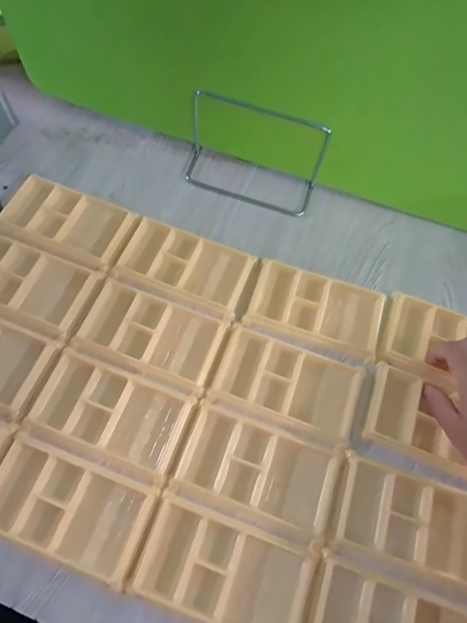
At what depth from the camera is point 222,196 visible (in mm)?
460

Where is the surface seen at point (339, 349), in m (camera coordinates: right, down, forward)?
(0.107, 0.038, 0.388)

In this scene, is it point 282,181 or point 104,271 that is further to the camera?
point 282,181

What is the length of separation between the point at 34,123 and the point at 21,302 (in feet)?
0.816

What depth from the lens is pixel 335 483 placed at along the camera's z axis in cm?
34.0

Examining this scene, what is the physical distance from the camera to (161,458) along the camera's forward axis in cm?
34.0

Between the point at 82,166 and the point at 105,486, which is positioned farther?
the point at 82,166

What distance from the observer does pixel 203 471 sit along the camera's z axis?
0.340 m

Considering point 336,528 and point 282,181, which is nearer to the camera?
point 336,528

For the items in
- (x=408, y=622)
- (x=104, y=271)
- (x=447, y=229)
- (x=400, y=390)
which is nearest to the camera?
(x=408, y=622)

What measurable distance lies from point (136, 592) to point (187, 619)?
0.146 feet

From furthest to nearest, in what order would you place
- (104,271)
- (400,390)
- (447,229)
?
(447,229) → (104,271) → (400,390)

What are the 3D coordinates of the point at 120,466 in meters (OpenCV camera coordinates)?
(-0.100, 0.137, 0.340)

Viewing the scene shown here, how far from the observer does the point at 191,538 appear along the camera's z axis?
31.8 centimetres

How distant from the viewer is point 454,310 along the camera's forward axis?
40.9cm

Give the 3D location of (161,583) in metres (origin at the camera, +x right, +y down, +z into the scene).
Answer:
(-0.057, 0.217, 0.304)

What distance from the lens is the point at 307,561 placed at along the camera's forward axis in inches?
12.37

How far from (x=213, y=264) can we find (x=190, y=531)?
25.7cm

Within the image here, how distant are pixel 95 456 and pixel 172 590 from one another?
12.5 centimetres

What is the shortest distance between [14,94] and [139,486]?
50.6 cm

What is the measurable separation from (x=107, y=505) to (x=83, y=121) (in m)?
0.447

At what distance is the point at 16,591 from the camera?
0.972 ft

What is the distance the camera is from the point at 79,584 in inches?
11.88
